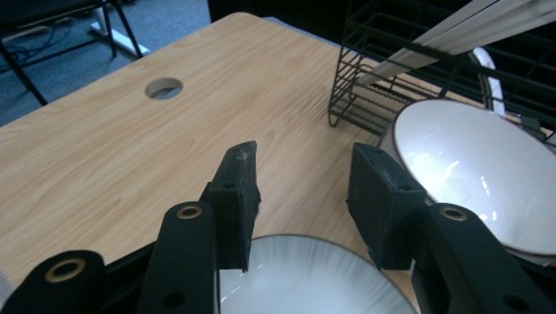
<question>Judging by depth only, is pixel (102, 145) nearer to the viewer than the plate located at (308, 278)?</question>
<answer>no</answer>
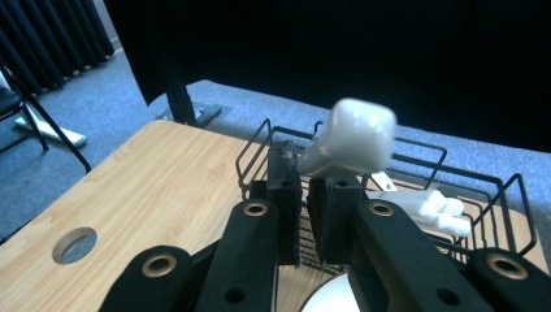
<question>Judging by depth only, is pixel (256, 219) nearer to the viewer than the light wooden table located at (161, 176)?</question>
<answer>yes</answer>
